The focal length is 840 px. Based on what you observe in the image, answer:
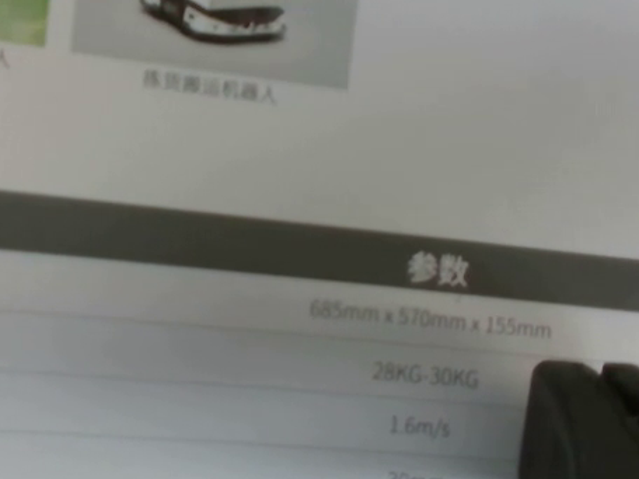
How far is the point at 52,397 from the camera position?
0.108 m

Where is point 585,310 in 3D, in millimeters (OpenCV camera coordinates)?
(37, 10, 123)

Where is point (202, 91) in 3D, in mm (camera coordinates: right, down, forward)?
(-16, -20, 112)

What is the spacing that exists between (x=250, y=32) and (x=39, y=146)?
32mm

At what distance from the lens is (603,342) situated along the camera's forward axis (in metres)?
0.123

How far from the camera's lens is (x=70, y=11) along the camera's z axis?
0.109 meters

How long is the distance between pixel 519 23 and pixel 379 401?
5.6 cm

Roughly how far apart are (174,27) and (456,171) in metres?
0.043

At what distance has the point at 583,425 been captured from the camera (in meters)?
0.096

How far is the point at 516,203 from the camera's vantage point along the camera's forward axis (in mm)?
120

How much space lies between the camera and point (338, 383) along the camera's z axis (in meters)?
0.115

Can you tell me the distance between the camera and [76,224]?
0.355ft

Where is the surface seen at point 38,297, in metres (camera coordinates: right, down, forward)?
(-0.036, 0.008, 0.107)

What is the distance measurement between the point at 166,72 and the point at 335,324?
4.1 centimetres

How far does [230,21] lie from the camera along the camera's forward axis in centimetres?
11.3

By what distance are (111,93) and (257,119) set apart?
20 millimetres

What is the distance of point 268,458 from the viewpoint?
0.372ft

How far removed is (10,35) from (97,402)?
0.161 ft
